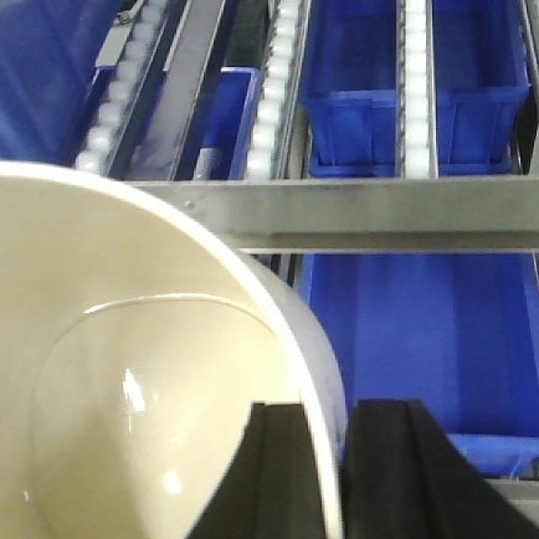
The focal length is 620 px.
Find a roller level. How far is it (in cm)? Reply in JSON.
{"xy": [416, 75], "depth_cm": 61.8}
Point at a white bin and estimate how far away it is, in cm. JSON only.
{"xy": [98, 409], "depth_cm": 17.6}
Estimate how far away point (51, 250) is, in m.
0.144
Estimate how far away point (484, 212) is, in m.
0.501
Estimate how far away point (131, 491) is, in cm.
17.4
